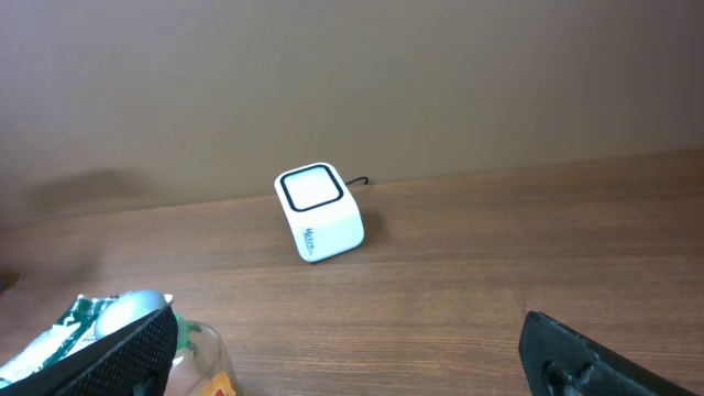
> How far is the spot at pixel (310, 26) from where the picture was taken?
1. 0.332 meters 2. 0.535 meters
2
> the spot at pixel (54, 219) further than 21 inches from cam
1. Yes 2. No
1
